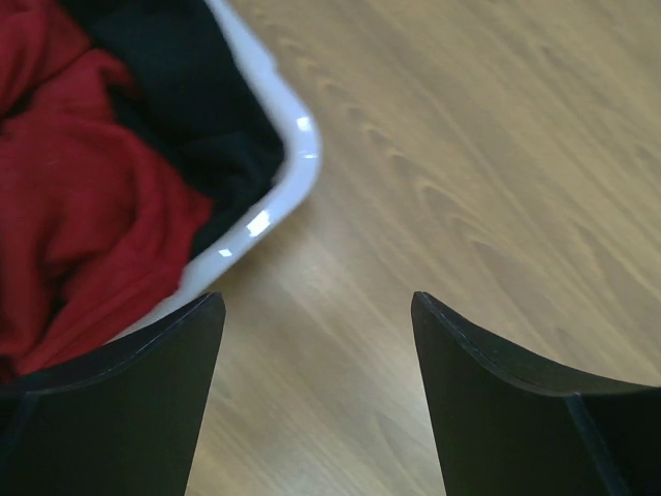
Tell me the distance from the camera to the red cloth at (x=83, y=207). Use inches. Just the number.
6.5

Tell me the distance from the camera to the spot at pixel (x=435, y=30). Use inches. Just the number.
13.2

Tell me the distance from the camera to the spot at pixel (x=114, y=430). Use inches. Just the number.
3.0

